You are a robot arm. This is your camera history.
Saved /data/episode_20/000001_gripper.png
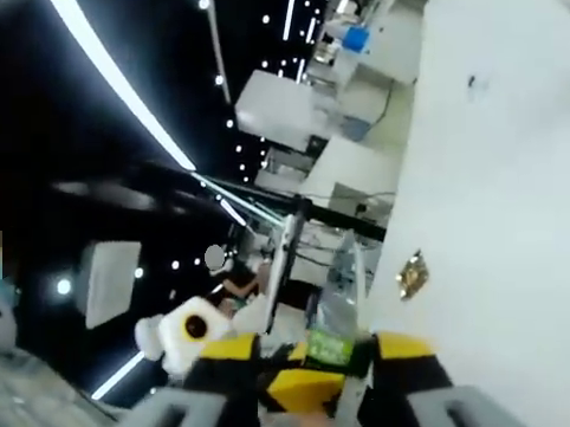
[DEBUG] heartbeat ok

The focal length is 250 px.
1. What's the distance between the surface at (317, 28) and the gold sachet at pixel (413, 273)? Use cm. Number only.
619.0
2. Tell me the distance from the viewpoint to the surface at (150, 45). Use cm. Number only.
192.5
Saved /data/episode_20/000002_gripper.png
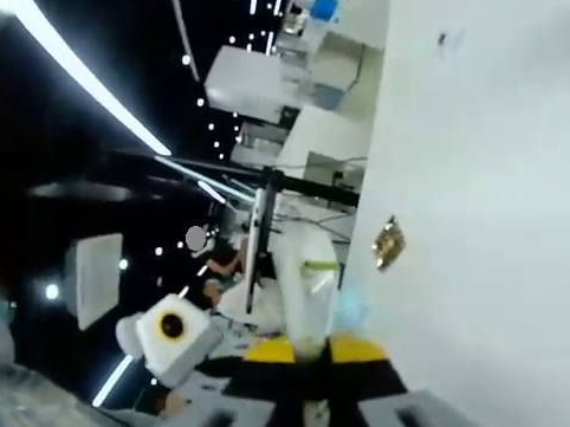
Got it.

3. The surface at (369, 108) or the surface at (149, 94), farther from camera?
surface at (149, 94)
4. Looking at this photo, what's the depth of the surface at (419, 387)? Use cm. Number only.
17.4
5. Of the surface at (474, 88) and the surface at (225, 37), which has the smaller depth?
surface at (474, 88)
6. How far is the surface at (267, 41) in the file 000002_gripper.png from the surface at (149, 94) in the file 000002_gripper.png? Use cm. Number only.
314.1
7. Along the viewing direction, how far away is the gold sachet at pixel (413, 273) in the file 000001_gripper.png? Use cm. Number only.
31.3
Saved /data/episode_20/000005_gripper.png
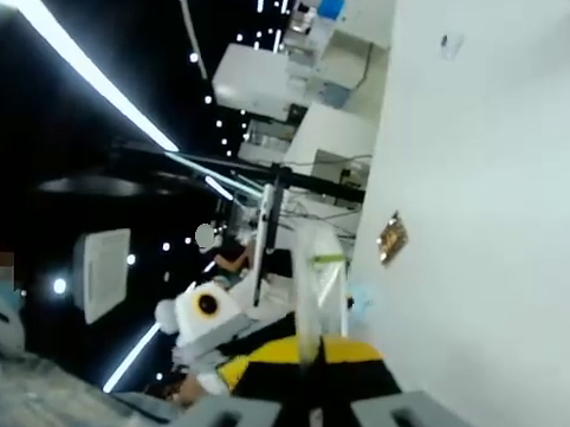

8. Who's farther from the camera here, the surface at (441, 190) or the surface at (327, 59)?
surface at (327, 59)
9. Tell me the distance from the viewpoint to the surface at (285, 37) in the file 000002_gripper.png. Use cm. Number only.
427.2
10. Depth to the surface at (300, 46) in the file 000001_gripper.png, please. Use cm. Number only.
481.8
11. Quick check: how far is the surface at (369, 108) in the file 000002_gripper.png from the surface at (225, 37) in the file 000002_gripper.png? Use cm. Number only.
385.7
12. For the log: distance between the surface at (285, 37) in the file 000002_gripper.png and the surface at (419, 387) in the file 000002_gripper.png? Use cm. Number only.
565.5
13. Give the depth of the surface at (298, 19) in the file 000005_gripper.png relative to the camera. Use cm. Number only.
412.0
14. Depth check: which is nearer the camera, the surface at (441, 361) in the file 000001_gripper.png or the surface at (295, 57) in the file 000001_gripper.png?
surface at (441, 361) in the file 000001_gripper.png
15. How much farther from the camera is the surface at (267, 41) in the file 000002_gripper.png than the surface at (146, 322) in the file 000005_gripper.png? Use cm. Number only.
66.9
